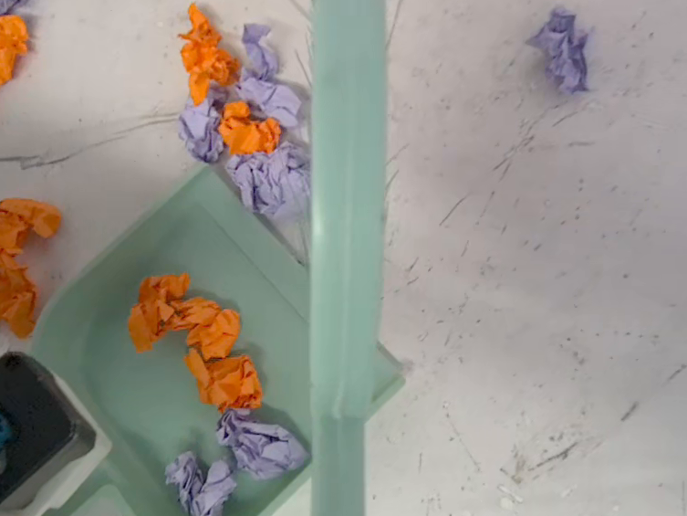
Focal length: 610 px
point [552, 442] depth estimate - 10.9 inches
front-most of the green brush located at [346, 180], point [281, 356] - the green brush located at [346, 180]
point [247, 405] z-depth - 11.5 inches
point [504, 1] observed depth - 13.0 inches
point [349, 135]-to-point [611, 431] depth gap - 7.6 inches
range to point [290, 70] - 13.2 inches
spatial distance the green brush located at [346, 180] to point [290, 70] - 10.7 inches
